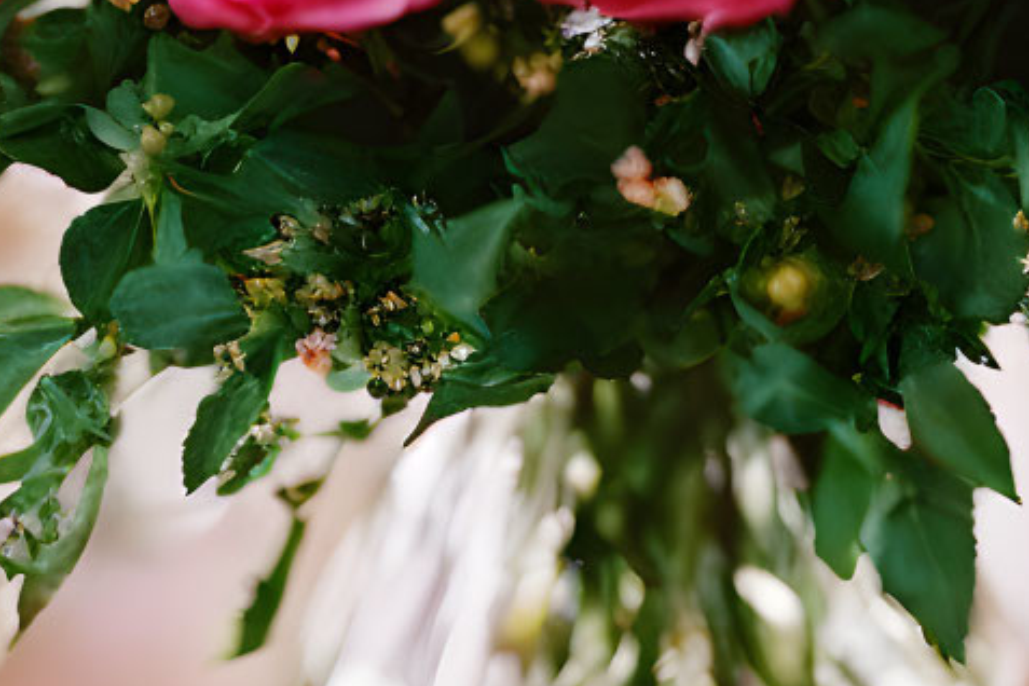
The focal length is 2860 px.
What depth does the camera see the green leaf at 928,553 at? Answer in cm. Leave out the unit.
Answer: 48.8
